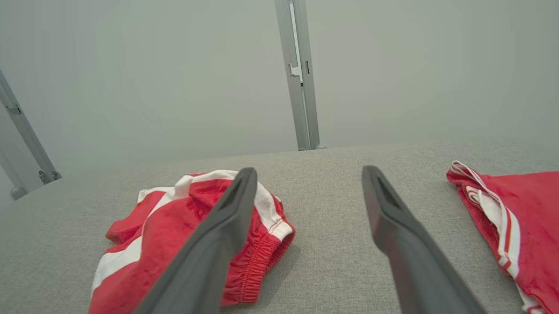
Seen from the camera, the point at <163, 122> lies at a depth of 785 millimetres.
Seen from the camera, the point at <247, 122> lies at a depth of 719 millimetres.
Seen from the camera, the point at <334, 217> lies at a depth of 319 millimetres.
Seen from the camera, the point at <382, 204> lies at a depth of 86 millimetres.
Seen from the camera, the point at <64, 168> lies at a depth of 961 millimetres.
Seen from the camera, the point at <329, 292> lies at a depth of 236 millimetres.
